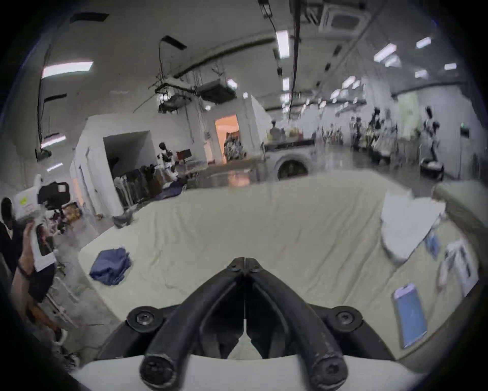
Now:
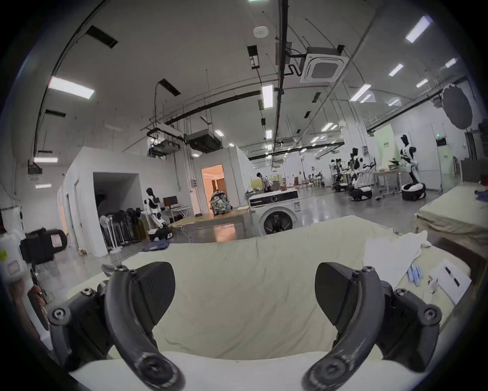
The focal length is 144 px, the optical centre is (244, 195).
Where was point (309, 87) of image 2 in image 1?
[329, 39]
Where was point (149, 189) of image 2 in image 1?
[161, 144]
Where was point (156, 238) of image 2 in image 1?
[170, 188]
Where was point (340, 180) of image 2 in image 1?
[360, 140]
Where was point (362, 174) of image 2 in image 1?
[383, 137]
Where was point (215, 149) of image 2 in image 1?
[229, 99]
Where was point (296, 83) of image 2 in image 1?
[314, 33]
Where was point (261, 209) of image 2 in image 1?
[276, 155]
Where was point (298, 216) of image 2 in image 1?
[313, 166]
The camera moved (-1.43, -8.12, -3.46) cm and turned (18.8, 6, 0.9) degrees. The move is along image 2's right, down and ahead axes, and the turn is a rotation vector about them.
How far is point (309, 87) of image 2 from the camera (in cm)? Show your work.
In image 1: (329, 39)
Lens distortion: too large to triangulate
Estimated depth ≈ 530.3 cm
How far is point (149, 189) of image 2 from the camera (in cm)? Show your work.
In image 1: (161, 144)
Lens distortion: too large to triangulate
Estimated depth ≈ 359.0 cm
